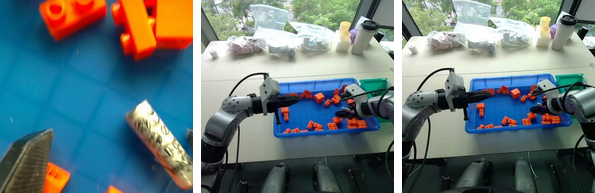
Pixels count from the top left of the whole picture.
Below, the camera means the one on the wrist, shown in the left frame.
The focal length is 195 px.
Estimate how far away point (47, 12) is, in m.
0.095
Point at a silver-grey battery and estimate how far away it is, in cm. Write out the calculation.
Position in the image: (161, 145)
Edge pixels: (153, 155), (175, 138)
Apparent size = sqrt((175 - 153)**2 + (155 - 138)**2) = 28 px
Real size ~ 1.4 cm
Distance = focal length * real size / apparent size = 195 * 1.4 / 28 = 9.8 cm
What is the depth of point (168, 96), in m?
0.110
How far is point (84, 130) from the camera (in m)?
0.112
